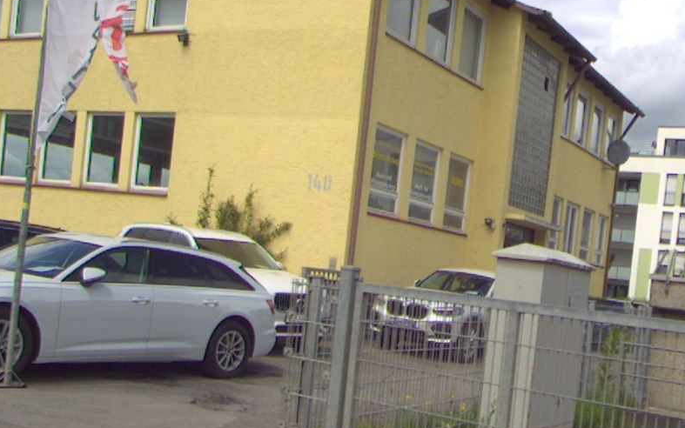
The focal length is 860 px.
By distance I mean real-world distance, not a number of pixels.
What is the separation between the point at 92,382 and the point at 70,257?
5.38 ft

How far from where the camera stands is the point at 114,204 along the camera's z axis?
19.8 metres

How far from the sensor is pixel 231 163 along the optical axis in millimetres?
17939

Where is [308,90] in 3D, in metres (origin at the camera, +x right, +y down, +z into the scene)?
(-0.60, -2.27, 17.04)

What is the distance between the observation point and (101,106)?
2032 centimetres

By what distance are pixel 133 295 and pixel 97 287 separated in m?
0.41

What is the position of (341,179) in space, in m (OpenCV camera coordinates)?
(0.03, -0.61, 16.39)

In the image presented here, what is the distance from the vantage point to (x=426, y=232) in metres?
18.5

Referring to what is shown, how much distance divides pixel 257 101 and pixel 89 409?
10946mm

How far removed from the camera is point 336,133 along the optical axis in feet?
54.3

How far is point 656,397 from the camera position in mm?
11051

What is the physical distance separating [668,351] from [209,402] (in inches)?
242

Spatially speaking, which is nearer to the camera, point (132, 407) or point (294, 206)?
point (132, 407)

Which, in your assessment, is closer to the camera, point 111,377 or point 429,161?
point 111,377

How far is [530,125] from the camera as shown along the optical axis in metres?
20.9

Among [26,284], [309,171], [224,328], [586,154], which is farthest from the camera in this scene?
[586,154]

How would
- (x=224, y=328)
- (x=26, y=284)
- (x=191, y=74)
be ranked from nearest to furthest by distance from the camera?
(x=26, y=284) → (x=224, y=328) → (x=191, y=74)

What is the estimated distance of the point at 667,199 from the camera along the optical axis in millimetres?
64063

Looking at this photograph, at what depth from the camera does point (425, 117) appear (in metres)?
18.2

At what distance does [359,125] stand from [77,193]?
768cm

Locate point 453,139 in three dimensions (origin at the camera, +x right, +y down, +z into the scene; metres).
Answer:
(2.52, -1.60, 19.33)

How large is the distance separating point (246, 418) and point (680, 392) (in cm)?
619

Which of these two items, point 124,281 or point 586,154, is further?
point 586,154
